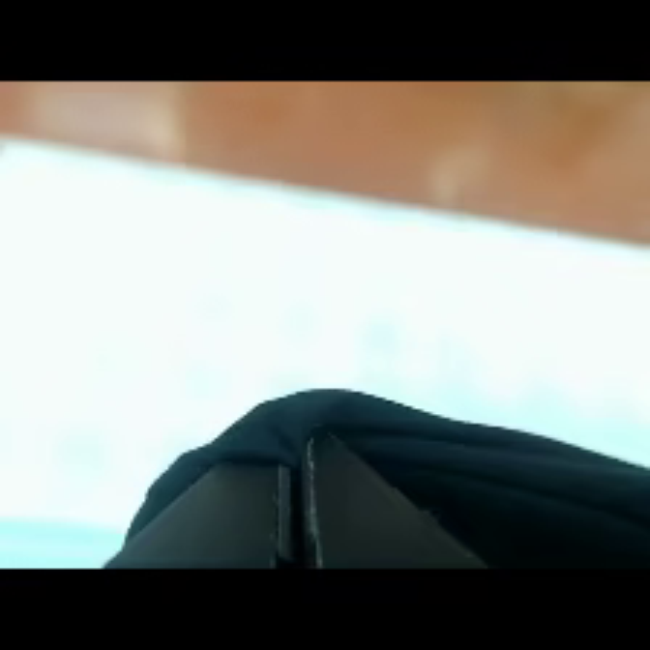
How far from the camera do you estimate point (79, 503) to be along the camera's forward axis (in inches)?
20.13

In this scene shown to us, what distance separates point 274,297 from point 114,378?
6.22 inches

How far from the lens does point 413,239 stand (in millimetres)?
688

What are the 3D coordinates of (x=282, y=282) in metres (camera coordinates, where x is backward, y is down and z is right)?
(-0.638, -0.049, -0.018)

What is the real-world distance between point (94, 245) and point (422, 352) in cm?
31.0

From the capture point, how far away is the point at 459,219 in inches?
27.72

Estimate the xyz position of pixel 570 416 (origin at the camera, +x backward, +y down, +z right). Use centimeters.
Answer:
(-61.8, 7.1, 23.7)

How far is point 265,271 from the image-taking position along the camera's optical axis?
0.641 metres

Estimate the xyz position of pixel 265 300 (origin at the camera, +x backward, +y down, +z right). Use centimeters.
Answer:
(-62.6, -3.3, -3.3)

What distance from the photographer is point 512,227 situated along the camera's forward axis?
0.710 m

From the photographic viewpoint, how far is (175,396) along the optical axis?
0.567m

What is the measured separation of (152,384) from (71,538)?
5.26 inches

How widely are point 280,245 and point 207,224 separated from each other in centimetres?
7.0

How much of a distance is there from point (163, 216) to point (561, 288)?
0.393 metres

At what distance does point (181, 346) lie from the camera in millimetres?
589

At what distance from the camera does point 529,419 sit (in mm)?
609

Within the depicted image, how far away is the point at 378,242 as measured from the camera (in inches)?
26.76

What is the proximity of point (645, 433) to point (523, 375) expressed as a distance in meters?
0.117
